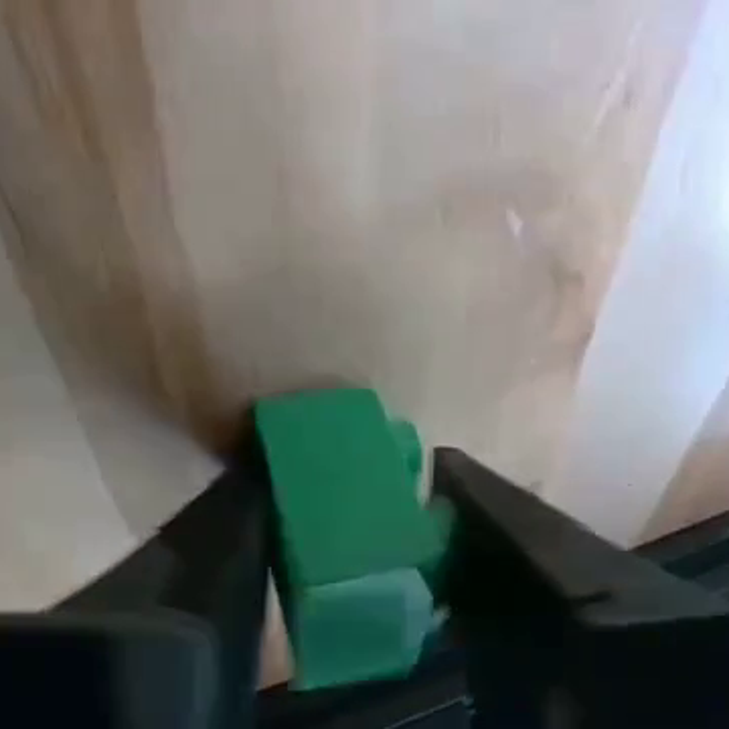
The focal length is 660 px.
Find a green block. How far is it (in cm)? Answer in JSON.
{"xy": [337, 515], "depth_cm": 8.9}
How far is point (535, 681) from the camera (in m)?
0.07
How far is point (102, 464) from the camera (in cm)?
10.9
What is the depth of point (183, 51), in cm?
7.0
